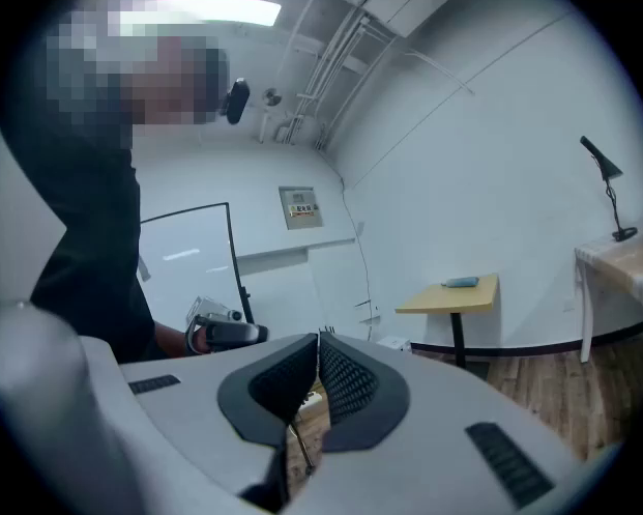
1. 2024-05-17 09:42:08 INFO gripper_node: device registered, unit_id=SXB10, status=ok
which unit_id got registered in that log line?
SXB10
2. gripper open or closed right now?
It looks nearly closed, with only a narrow gap between the fingertips.
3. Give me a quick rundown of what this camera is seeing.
It's a white-walled room with a wood-look floor, seen past the gripper's two dark textured fingers. A person in dark clothing with a blurred face stands on the left, near a whiteboard, with a handheld device by their hand. To the right there's a small table with a rolled or cylindrical item on it, and a desk lamp on another table, with pipes running along the ceiling.
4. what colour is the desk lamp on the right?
Black
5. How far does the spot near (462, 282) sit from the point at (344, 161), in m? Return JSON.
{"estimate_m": 2.01}
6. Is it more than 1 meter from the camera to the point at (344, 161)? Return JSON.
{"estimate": true}
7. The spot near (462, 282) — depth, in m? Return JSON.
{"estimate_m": 0.86}
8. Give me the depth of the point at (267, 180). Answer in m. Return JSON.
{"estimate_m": 1.67}
